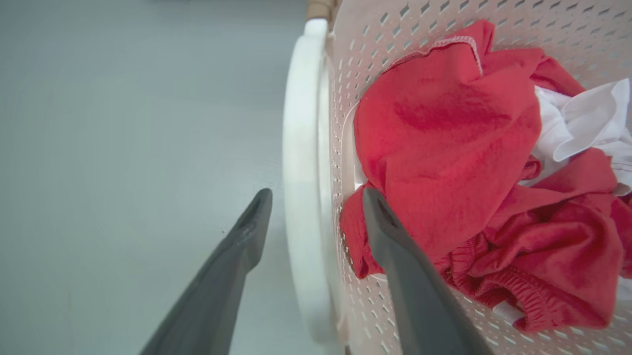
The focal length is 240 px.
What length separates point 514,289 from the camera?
0.136 m

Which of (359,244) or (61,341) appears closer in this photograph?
(359,244)

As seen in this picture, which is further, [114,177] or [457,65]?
[114,177]

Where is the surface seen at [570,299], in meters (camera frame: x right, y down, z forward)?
(0.143, 0.063, 0.126)

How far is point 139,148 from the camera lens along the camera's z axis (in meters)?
0.226

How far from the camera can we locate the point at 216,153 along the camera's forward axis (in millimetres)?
230

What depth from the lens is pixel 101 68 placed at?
226mm

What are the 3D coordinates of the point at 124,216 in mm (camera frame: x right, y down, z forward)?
(-183, 28, 224)

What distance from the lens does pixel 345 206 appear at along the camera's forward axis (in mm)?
167

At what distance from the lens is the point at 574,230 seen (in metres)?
0.129

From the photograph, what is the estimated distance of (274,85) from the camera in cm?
23.2

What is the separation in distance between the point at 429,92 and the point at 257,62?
0.166m

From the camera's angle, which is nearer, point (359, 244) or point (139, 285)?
point (359, 244)

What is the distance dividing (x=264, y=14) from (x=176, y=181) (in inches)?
7.22

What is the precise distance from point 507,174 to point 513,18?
101 mm

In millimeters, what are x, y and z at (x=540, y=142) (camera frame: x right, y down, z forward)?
(138, -28, 143)

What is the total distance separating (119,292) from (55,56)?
0.798 feet

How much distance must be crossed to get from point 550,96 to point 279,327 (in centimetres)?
28.5

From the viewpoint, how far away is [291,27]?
0.234 meters

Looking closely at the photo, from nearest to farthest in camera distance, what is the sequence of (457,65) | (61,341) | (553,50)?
1. (457,65)
2. (553,50)
3. (61,341)

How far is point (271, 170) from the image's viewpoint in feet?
0.758

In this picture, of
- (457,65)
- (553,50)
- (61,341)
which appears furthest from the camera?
(61,341)

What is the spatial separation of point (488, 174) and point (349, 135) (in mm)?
92
